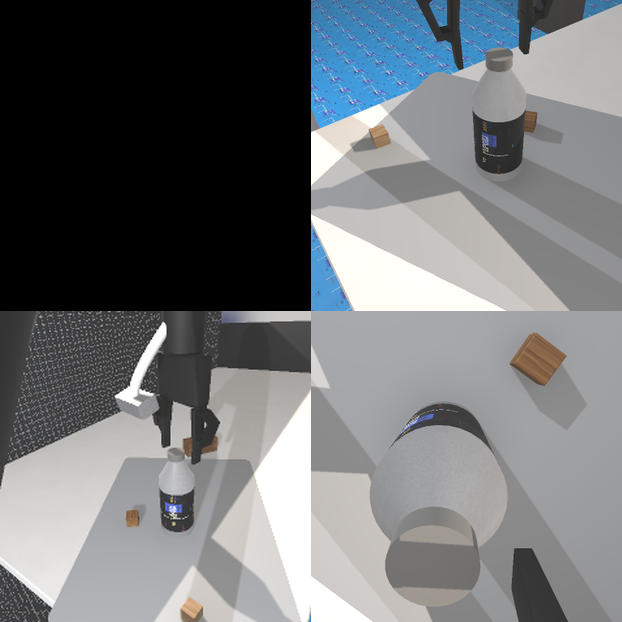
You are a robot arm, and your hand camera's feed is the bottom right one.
Which one's further back, the block at (538, 359) or the bottle at (443, 479)?
block
Of the spot at (500, 411) and the spot at (432, 436), which has the smaller depth?
spot at (432, 436)
How far does the camera sit from the spot at (570, 330) (m)? Just the number.
0.240
Measure the spot at (374, 451) to the bottle at (443, 479), straight line. Answer in m. Just the number.
0.157
Need the camera-distance difference: the spot at (374, 451) minus the spot at (393, 565). Answer in m. Just the number.
0.163
